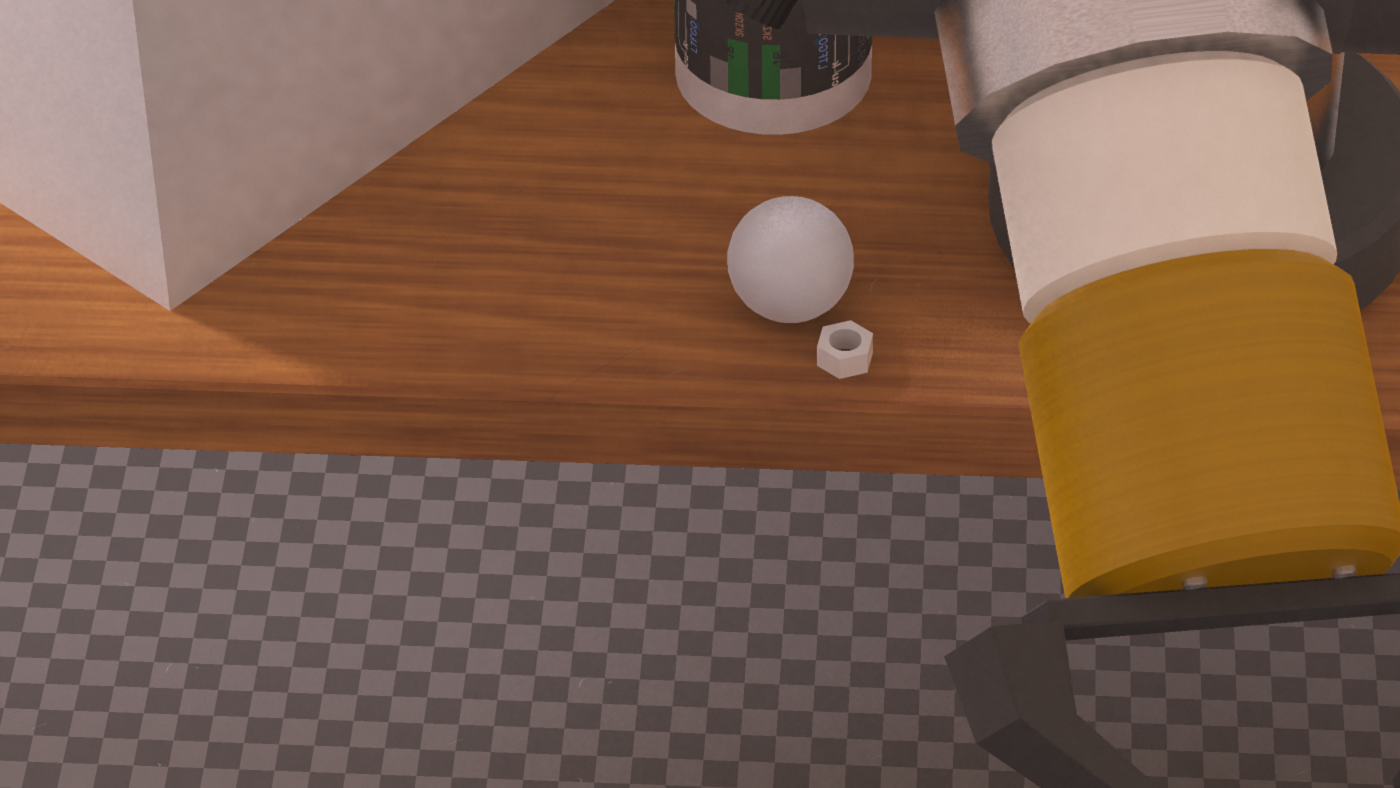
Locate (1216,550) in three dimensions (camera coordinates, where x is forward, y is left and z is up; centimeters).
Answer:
(89.8, -10.1, -3.1)

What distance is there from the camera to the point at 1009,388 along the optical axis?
1.425 metres

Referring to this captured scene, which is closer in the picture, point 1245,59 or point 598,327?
point 1245,59

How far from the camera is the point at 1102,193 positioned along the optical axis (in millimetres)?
921

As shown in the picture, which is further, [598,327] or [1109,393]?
[598,327]

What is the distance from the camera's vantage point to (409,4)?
147.8 cm

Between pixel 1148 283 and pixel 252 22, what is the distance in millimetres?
565

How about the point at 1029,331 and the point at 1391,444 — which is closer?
the point at 1029,331

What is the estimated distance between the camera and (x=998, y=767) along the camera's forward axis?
89.57 inches

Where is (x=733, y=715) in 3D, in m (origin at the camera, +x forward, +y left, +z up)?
(2.303, -0.017, -0.162)

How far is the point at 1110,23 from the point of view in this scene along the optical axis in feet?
3.017

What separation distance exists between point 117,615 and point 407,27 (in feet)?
3.047

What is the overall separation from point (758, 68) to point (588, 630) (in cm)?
88.4

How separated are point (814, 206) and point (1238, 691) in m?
0.935

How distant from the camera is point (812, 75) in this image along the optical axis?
4.925 ft

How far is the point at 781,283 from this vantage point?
1422 millimetres

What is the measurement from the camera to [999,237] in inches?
57.69
